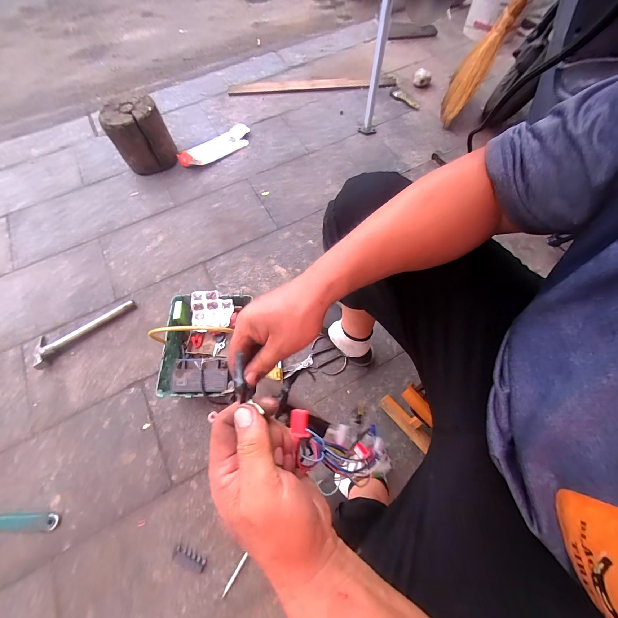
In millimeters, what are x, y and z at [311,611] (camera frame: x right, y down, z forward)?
(2, 201, 180)

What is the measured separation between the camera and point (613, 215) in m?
0.22

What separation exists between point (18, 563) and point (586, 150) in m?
1.24

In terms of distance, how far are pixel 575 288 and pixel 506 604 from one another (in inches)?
11.38

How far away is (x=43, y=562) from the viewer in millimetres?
640

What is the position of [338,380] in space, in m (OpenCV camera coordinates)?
(0.086, 0.207, 0.786)

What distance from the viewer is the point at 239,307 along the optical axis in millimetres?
793

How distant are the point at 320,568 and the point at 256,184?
3.842 feet

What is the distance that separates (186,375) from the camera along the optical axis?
69.0 cm

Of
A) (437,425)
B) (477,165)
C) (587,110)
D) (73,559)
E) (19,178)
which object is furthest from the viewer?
(19,178)

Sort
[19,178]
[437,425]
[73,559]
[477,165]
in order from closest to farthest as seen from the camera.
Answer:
[477,165]
[437,425]
[73,559]
[19,178]

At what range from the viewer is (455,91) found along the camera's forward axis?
1.19 m

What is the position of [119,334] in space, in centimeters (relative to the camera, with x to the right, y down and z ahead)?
(-60.7, 8.1, 86.7)

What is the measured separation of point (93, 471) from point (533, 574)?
920mm

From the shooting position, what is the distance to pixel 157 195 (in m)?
1.10

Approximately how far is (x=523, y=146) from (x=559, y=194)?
0.191ft

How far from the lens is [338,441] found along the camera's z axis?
0.41 m

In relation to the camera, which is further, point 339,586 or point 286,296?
point 286,296

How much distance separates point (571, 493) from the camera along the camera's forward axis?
0.25 m

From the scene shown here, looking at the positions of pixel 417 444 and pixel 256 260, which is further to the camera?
pixel 256 260

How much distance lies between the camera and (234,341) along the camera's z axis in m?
0.29

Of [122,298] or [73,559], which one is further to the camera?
[122,298]

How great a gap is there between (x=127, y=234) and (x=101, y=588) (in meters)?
1.04
